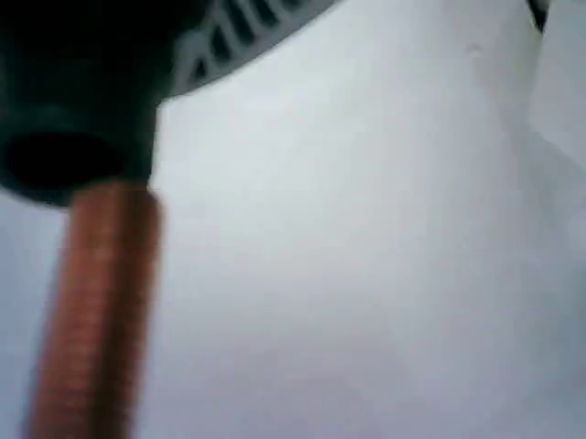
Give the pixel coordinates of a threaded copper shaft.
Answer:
(101, 301)

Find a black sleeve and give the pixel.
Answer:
[64,137]

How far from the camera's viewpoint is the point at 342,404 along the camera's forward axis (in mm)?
202

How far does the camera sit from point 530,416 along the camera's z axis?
0.628 feet
